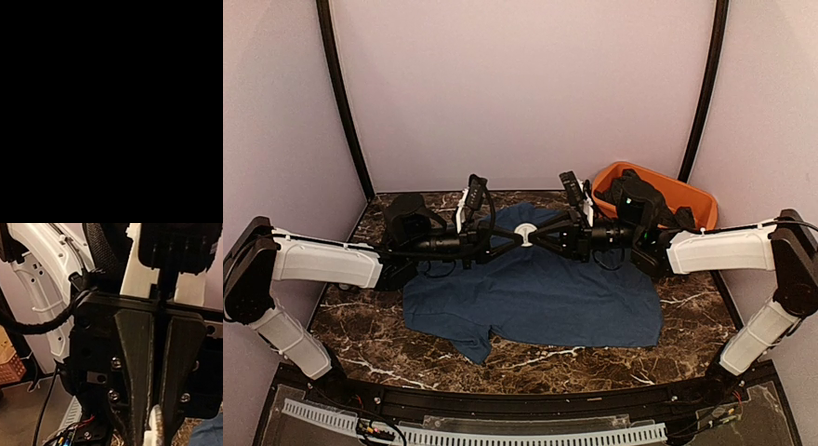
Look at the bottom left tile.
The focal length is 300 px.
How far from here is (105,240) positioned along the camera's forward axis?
22.4 centimetres

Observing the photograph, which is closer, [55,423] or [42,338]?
[55,423]

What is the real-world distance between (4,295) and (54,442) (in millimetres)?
421

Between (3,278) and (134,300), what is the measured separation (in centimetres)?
67.7

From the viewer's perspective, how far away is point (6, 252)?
17.44 inches

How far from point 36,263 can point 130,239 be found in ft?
0.93

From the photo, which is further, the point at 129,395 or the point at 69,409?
the point at 69,409

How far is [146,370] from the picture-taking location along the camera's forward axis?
0.420 ft

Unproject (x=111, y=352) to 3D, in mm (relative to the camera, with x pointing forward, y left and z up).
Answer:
(173, 0, -10)

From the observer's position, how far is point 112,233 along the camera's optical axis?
22.0 centimetres

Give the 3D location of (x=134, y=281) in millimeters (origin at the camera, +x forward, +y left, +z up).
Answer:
(175, -13, 31)

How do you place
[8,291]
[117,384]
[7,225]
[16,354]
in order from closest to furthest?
[117,384] < [7,225] < [8,291] < [16,354]

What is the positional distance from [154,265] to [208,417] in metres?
0.10

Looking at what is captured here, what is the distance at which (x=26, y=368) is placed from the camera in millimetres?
861

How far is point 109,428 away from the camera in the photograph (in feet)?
1.79

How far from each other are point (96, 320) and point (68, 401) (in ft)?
1.83

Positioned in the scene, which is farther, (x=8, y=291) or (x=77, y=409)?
(x=8, y=291)

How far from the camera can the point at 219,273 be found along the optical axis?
64.8 centimetres

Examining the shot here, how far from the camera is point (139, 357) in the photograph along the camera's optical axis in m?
0.13

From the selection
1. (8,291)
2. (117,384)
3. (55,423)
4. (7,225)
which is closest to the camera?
(117,384)

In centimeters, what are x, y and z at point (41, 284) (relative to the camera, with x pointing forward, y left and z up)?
(47.9, 11.6, 8.1)

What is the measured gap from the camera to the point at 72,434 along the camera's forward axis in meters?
0.57

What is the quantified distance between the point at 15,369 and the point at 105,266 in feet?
2.34
